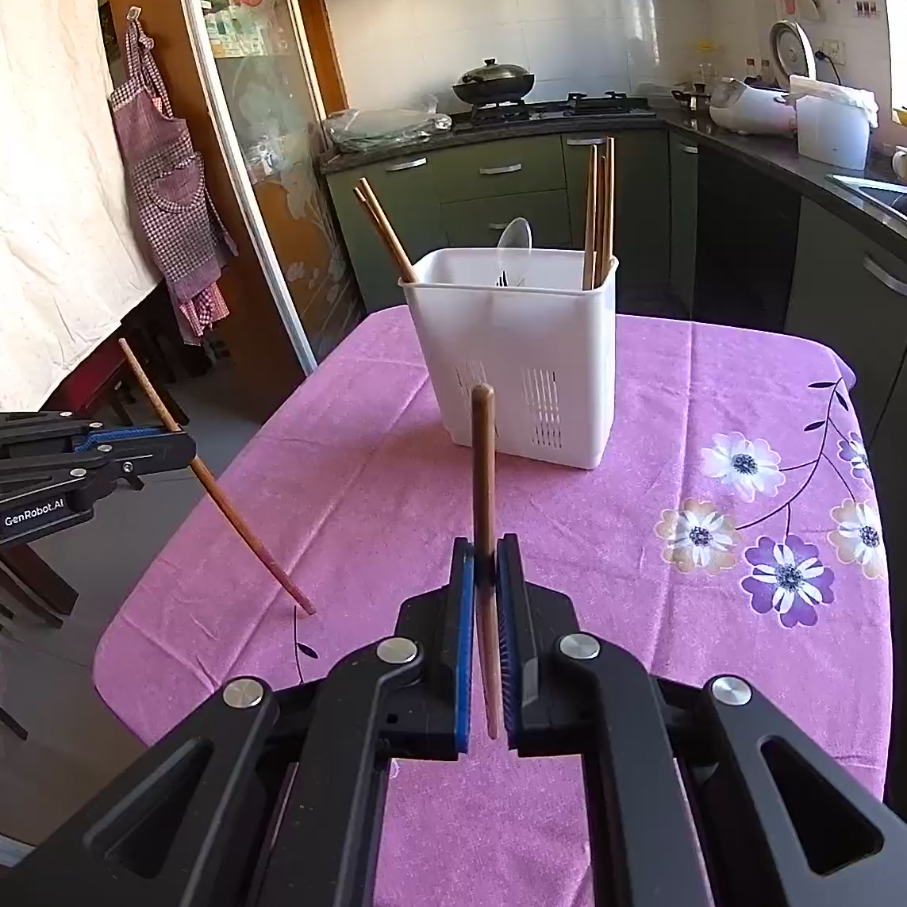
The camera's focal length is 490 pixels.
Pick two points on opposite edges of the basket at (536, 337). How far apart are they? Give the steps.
Real span ≈ 16.0 cm
Edges: (506, 452), (510, 249)
Apparent span = √((510 - 506)² + (452 - 249)²) = 203 px
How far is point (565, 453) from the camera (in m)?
0.374
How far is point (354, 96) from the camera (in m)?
1.780
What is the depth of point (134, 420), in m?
1.991
